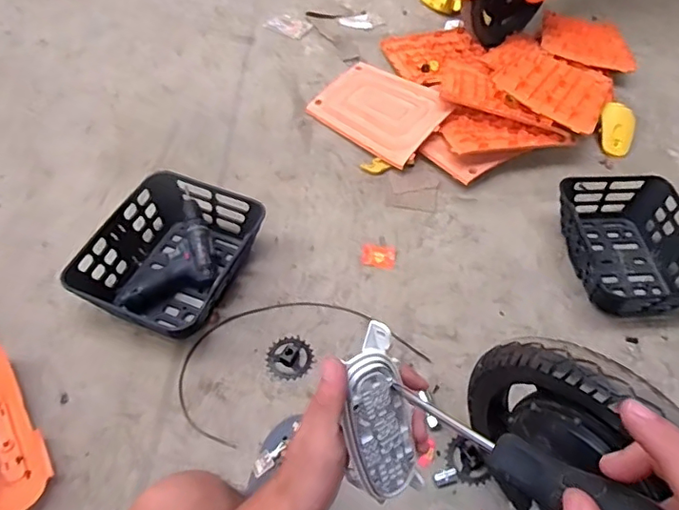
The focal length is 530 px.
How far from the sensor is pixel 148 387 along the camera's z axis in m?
0.96

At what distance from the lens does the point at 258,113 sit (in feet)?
4.71

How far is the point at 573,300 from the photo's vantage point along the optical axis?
1096mm

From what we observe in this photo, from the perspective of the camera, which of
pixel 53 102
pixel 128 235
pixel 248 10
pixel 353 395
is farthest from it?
pixel 248 10

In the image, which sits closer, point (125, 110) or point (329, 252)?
point (329, 252)

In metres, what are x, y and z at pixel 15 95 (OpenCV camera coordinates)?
(-0.778, -0.382, 1.348)

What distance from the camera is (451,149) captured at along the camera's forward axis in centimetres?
127.1

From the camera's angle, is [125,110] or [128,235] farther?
[125,110]

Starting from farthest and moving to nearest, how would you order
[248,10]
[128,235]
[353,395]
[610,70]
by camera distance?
[248,10] > [610,70] > [128,235] > [353,395]

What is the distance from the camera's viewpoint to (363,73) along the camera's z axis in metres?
1.47

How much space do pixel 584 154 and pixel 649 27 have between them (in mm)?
793

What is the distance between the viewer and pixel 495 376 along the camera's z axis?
725 mm

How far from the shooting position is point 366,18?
1.71 m

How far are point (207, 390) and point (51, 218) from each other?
568 millimetres

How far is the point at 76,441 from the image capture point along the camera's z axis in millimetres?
910

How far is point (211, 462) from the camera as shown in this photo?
88.3 cm

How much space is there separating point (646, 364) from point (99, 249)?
108.1 centimetres

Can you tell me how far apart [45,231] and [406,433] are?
3.537 feet

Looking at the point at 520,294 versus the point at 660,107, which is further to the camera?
the point at 660,107

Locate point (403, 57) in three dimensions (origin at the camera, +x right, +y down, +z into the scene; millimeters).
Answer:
(186, -566, 1545)

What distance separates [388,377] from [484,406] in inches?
18.41

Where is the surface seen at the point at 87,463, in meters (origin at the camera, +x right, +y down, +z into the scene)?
(-0.412, 0.343, 0.889)

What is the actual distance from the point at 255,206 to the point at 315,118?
0.43 m
